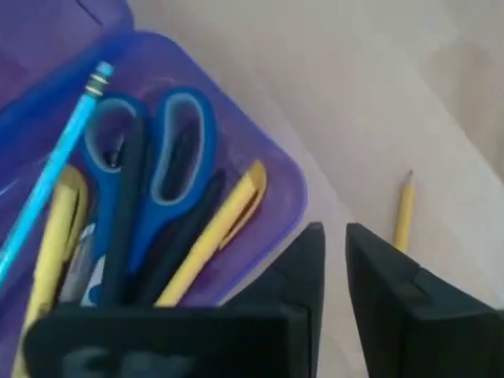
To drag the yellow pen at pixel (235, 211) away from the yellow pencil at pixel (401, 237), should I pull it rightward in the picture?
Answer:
No.
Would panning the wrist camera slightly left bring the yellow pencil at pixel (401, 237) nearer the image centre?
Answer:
No.
